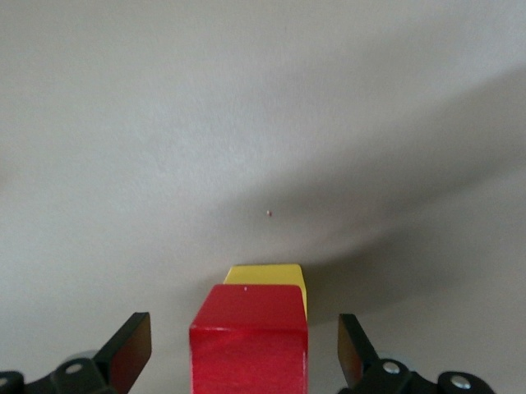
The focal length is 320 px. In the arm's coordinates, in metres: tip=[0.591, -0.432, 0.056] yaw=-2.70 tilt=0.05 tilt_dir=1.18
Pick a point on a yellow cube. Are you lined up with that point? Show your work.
Yellow cube: at (271, 273)
Going straight down, the gripper lands at: (245, 320)
Gap right in the picture ≈ 0.012 m
Gap up in the picture ≈ 0.005 m
Picture right, in the arm's axes = (cos(yaw), sin(yaw)) = (cos(-2.70), sin(-2.70)) = (-0.904, -0.427)
Picture up, in the arm's axes = (-sin(yaw), cos(yaw)) = (0.427, -0.904)
Move = gap right * picture right + gap up * picture up = 0.012 * (-0.904, -0.427) + 0.005 * (0.427, -0.904) = (-0.009, -0.010) m
New position = tip + move = (0.591, -0.432) + (-0.009, -0.010) = (0.582, -0.442) m
Distance to move = sqrt((-0.009)^2 + (-0.010)^2) = 0.013 m
Lined up (within 0.02 m)? 0.013 < 0.02, so yes
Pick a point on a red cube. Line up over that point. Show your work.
Red cube: at (247, 336)
Going straight down, the gripper lands at: (245, 320)
Gap right in the picture ≈ 0.005 m
Gap up in the picture ≈ 0.010 m (measured in the arm's xy plane; from this camera angle, the point appears below the landing spot)
Picture right, in the arm's axes = (cos(yaw), sin(yaw)) = (cos(-2.70), sin(-2.70)) = (-0.904, -0.427)
Picture up, in the arm's axes = (-sin(yaw), cos(yaw)) = (0.427, -0.904)
Move = gap right * picture right + gap up * picture up = 0.005 * (-0.904, -0.427) + 0.010 * (0.427, -0.904) = (0.000, -0.011) m
New position = tip + move = (0.591, -0.432) + (0.000, -0.011) = (0.591, -0.443) m
Distance to move = sqrt(0.000^2 + (-0.011)^2) = 0.011 m
Lined up before moving (within 0.02 m)? 0.011 < 0.02, so yes
